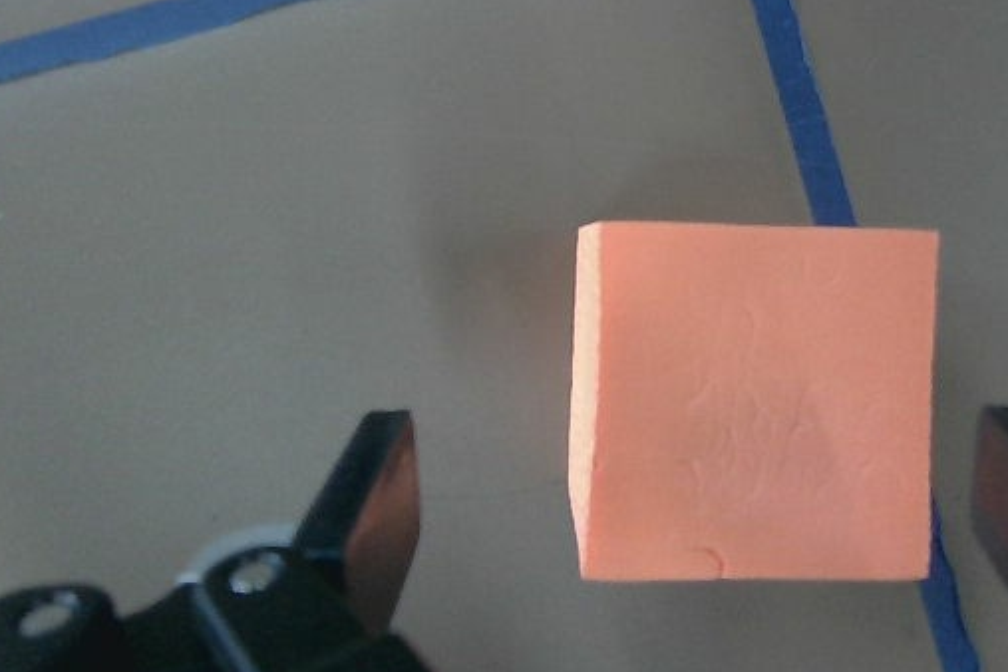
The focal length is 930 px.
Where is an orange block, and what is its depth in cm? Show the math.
Position in the image: (754, 408)
Edges: (747, 579), (757, 228)
Size in the image = √((757 - 747)² + (579 - 228)²) = 351 px
Actual size ≈ 6.1 cm
Distance = focal length · actual size / size in the image = 930 · 6.1 / 351 = 16.2 cm
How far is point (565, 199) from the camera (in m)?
0.219
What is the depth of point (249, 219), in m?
0.213
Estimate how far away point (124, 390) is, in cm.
20.9
